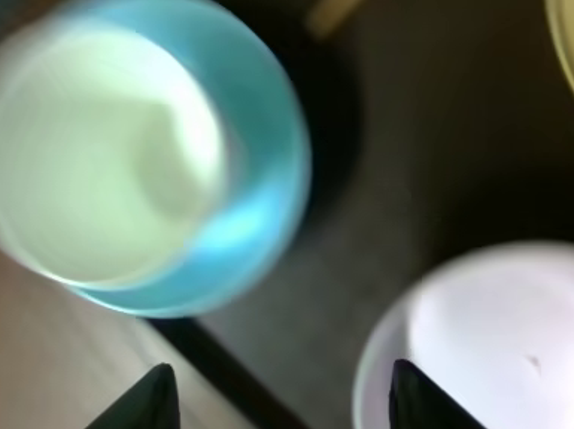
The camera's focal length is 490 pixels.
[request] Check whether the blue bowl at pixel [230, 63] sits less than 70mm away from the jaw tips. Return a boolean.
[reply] false
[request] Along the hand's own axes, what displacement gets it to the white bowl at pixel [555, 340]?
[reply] 108mm to the right; 46mm down; 80mm forward
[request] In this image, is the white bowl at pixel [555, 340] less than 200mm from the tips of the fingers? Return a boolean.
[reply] true
